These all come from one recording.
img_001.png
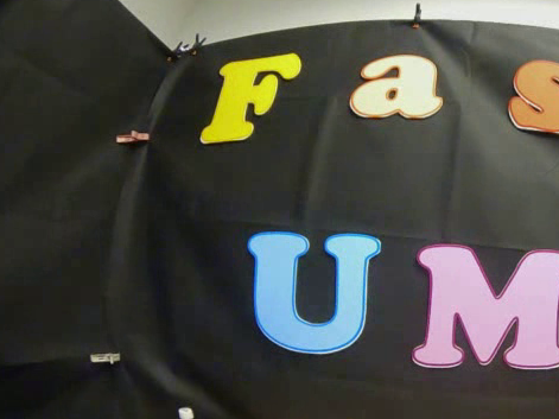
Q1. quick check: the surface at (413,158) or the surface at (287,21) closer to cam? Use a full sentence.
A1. Between the surface at (287,21) and the surface at (413,158), the nearer to the camera turns out to be the surface at (413,158).

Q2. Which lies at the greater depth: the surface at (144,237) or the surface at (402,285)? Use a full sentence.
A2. Comparing the surface at (402,285) and the surface at (144,237), the more distant object is the surface at (144,237).

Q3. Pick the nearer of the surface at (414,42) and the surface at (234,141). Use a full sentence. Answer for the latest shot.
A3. Of the surface at (414,42) and the surface at (234,141), nearest the camera position is the surface at (414,42).

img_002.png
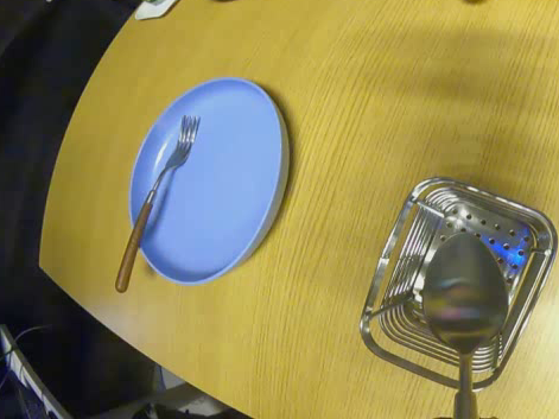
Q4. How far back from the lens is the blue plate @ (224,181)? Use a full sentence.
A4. The blue plate @ (224,181) sits 38.9 centimetres from the camera.

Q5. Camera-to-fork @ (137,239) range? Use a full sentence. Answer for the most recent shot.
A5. Looking through the camera, the fork @ (137,239) is about 40.3 centimetres away.

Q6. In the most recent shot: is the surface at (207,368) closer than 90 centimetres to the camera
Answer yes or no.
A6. yes

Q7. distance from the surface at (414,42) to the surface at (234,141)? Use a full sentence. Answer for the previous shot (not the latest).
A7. Between the surface at (414,42) and the surface at (234,141), the distance is 55.2 centimetres.

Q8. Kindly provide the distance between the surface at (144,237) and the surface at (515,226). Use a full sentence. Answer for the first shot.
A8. Measured point to point, the surface at (144,237) and the surface at (515,226) are 101.7 centimetres apart.

